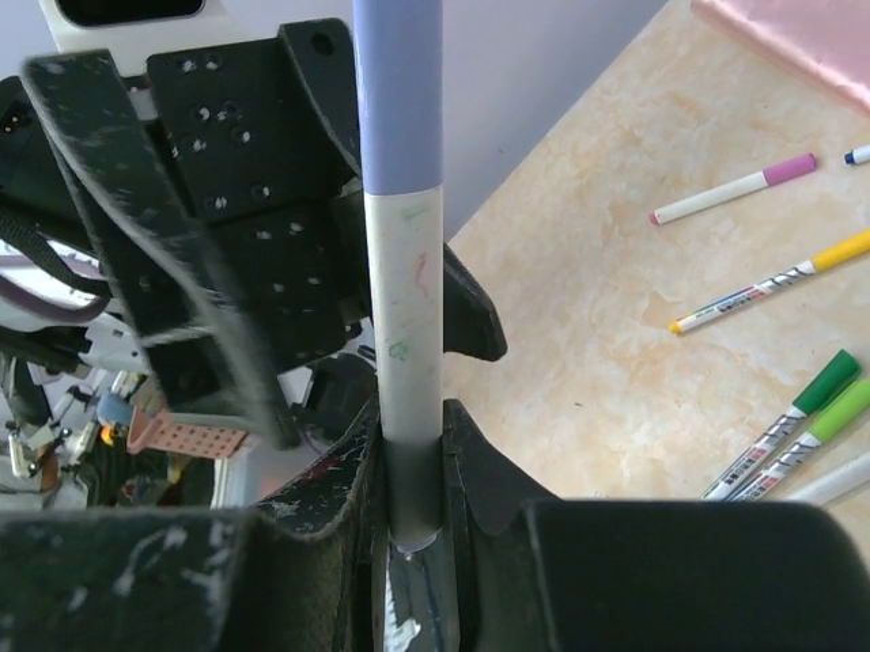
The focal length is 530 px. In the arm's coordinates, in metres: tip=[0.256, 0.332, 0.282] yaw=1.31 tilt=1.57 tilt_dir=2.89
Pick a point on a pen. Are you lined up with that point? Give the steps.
Pen: pixel (844, 367)
Going straight down, the gripper lands at: (421, 402)
Error right in the picture ≈ 0.078 m
Error up in the picture ≈ 0.094 m
Picture right, in the arm's axes = (cos(yaw), sin(yaw)) = (cos(1.31), sin(1.31)) = (0.258, 0.966)
Picture up, in the arm's axes = (-sin(yaw), cos(yaw)) = (-0.966, 0.258)
Move = error right × picture right + error up × picture up = 0.078 × (0.258, 0.966) + 0.094 × (-0.966, 0.258) = (-0.071, 0.100) m
New position = tip + move = (0.256, 0.332) + (-0.071, 0.100) = (0.185, 0.432) m
Length of the move = √((-0.071)² + 0.100²) = 0.123 m
Lined up (within 0.02 m)? 0.123 ≥ 0.02, so no
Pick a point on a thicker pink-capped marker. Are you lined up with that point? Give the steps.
Thicker pink-capped marker: pixel (775, 175)
Going straight down, the gripper lands at: (421, 402)
Error right in the picture ≈ 0.103 m
Error up in the picture ≈ 0.251 m
Picture right, in the arm's axes = (cos(yaw), sin(yaw)) = (cos(1.31), sin(1.31)) = (0.258, 0.966)
Picture up, in the arm's axes = (-sin(yaw), cos(yaw)) = (-0.966, 0.258)
Move = error right × picture right + error up × picture up = 0.103 × (0.258, 0.966) + 0.251 × (-0.966, 0.258) = (-0.216, 0.164) m
New position = tip + move = (0.256, 0.332) + (-0.216, 0.164) = (0.040, 0.496) m
Length of the move = √((-0.216)² + 0.164²) = 0.271 m
Lined up (within 0.02 m)? 0.271 ≥ 0.02, so no
